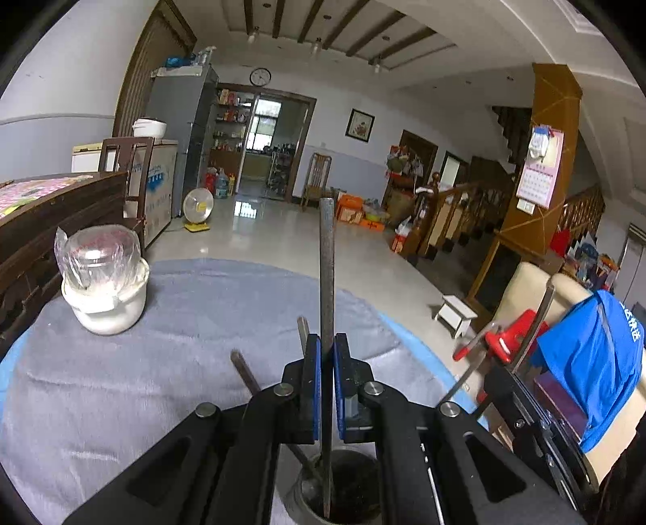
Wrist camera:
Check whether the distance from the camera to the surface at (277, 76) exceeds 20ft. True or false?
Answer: False.
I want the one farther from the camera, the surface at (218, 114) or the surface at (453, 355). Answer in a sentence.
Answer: Comparing the surface at (218, 114) with the surface at (453, 355), the object at greater depth is the surface at (218, 114).
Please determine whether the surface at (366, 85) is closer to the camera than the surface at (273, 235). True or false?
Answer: False.
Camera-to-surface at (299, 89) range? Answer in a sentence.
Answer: The surface at (299, 89) is at a depth of 10.9ft.
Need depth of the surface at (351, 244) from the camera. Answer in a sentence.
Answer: The surface at (351, 244) lies at roughly 10.0ft from the camera.
